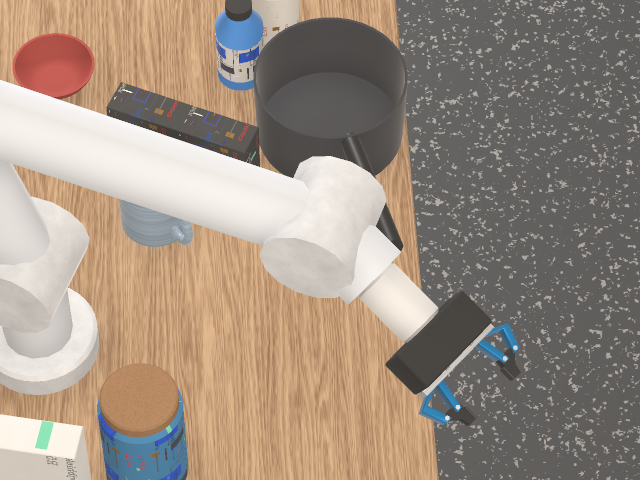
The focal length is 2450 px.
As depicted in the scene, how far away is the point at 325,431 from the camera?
99.96 inches

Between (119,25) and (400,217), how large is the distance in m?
0.423

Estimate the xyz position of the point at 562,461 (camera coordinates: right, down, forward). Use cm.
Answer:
(35.6, 32.6, 359.4)

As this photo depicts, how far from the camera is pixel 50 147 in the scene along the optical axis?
2.275 meters

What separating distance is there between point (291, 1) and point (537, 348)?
1.082 m

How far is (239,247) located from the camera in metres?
2.671

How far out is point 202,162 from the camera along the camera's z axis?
2312mm

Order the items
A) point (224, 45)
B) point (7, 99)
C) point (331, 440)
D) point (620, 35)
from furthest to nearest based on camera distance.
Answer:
point (620, 35)
point (224, 45)
point (331, 440)
point (7, 99)

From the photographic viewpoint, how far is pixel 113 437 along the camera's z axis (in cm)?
238.7

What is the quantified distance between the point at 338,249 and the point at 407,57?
1.749m

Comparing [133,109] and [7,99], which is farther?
[133,109]

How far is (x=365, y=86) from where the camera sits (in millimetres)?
2794

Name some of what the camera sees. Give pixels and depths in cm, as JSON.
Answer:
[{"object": "bowl", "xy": [54, 65], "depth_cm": 281.0}, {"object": "jar", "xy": [142, 425], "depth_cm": 237.0}]

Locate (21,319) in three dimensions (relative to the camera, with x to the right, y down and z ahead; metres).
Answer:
(-0.300, 0.080, 2.456)

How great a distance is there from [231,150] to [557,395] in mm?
1168

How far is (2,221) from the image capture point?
2.370 meters

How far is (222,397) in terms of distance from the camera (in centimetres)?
256.2

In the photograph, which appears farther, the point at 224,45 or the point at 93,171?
the point at 224,45
